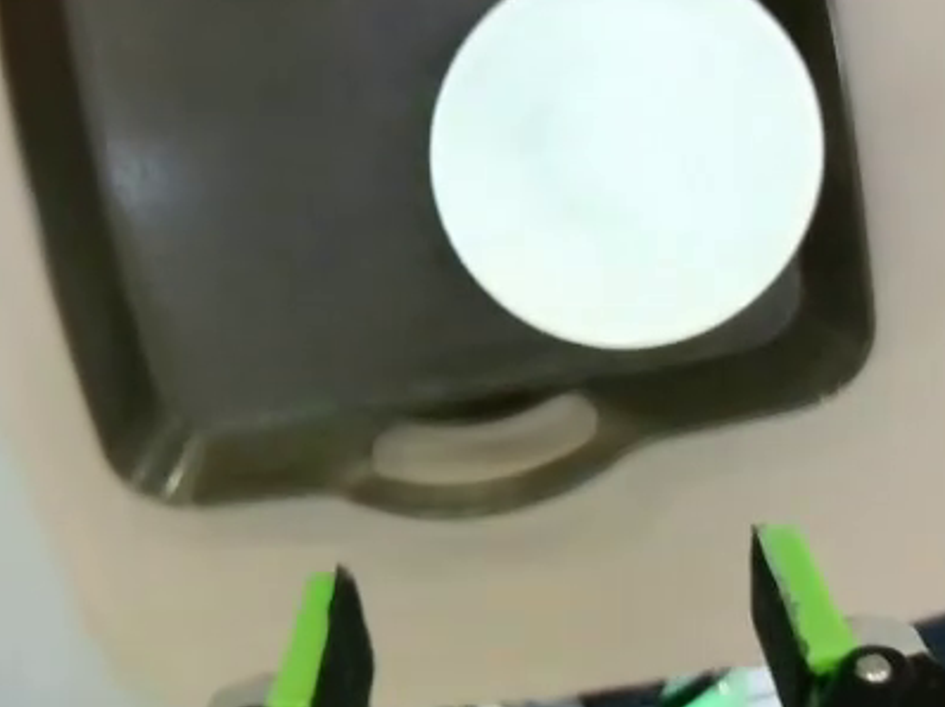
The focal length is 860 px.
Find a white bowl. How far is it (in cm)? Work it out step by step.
Location: (628, 145)
Edge pixels: (430, 151), (822, 151)
Apparent span = 822 - 430 = 392 px
Actual span ≈ 11.3 cm
Distance from the camera = focal length · actual span / apparent span = 860 · 11.3 / 392 = 24.8 cm
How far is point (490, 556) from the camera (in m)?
0.328
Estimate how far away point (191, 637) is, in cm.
34.0
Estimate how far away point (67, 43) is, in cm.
28.9
